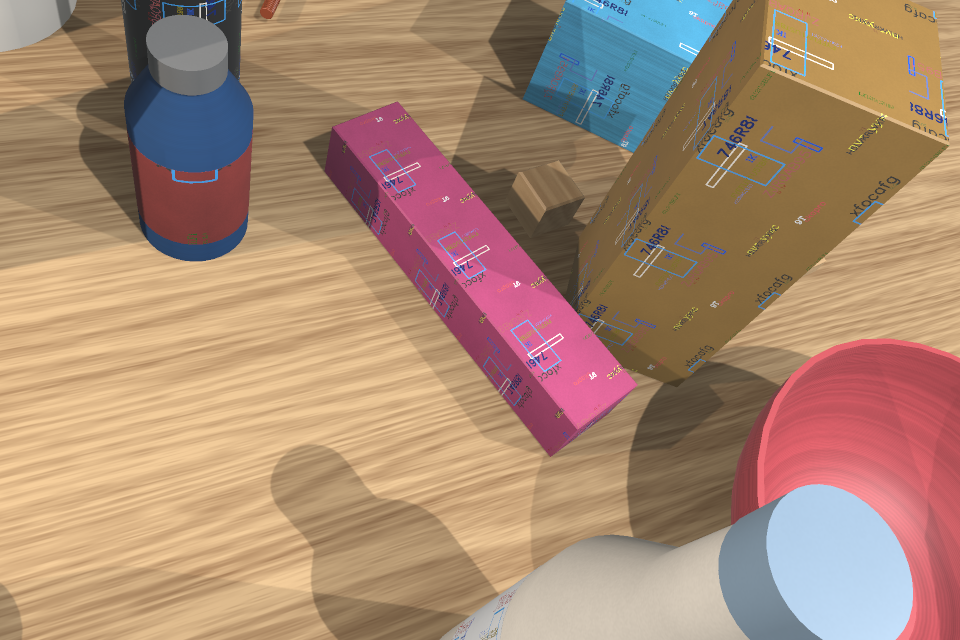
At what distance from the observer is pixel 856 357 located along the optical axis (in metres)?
0.40

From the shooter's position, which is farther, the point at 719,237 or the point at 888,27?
the point at 719,237

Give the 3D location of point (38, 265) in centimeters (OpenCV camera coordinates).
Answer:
(-20.5, -2.5, 38.0)

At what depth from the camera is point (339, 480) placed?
369 mm

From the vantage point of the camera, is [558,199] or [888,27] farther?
[558,199]

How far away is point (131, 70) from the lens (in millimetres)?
400

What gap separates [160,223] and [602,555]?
10.43 inches

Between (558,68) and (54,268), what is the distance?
11.73 inches

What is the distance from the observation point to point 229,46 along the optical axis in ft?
1.27

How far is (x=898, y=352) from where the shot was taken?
398mm

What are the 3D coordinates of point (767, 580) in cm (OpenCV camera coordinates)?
(5.1, 4.6, 14.5)

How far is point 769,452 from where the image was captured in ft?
1.34

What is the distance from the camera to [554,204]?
447 mm

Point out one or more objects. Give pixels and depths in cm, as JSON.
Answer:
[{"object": "bottle", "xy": [190, 141], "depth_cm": 33.2}]

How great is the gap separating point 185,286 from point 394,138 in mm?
129

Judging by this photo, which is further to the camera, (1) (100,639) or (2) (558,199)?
(2) (558,199)

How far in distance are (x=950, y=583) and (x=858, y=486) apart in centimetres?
6.3

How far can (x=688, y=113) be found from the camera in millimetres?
338
